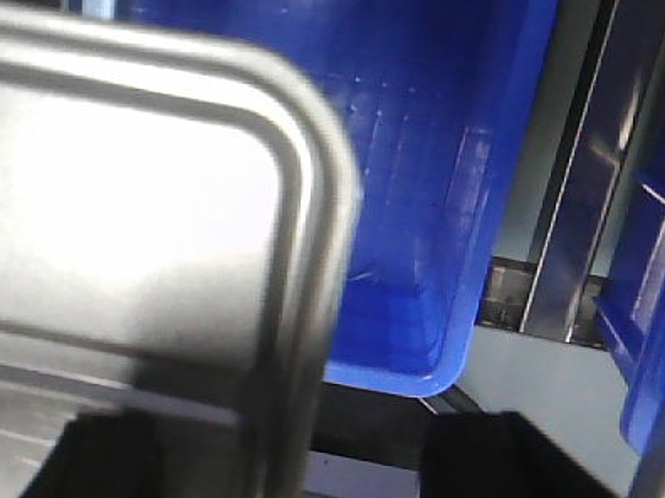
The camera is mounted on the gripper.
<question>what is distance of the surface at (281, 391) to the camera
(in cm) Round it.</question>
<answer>About 12cm from the camera.</answer>
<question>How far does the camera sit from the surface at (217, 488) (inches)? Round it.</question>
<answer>It's 5in away.</answer>
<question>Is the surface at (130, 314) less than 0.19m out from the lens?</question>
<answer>yes</answer>
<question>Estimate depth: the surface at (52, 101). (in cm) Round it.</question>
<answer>The depth is 11cm.</answer>
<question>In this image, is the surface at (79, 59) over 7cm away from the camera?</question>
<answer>yes</answer>
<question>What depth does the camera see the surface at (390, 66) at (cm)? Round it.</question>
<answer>About 61cm.</answer>
